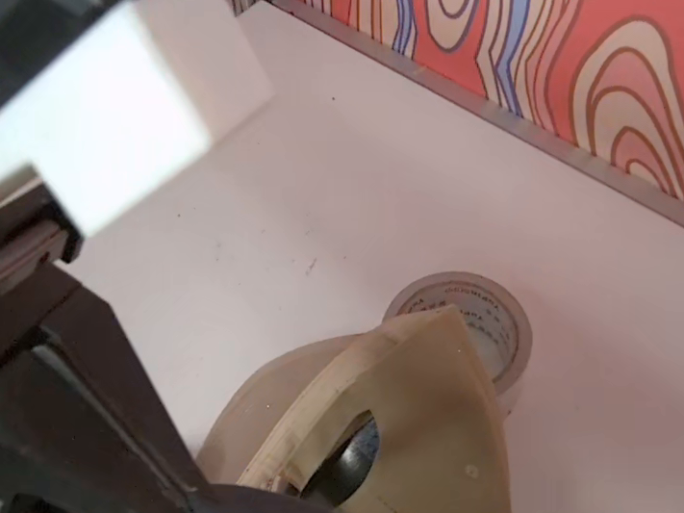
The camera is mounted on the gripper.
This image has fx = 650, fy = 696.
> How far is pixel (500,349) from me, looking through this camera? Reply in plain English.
Looks like 45.1 centimetres.
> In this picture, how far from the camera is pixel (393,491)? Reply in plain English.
Roughly 38.5 centimetres.
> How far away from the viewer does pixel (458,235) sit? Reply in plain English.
Approximately 53.7 centimetres.
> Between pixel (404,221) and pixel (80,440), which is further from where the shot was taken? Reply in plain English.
Pixel (404,221) is deeper.
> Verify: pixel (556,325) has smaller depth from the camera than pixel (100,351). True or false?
False.
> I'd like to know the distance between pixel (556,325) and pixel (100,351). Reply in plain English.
My estimate is 39.4 centimetres.
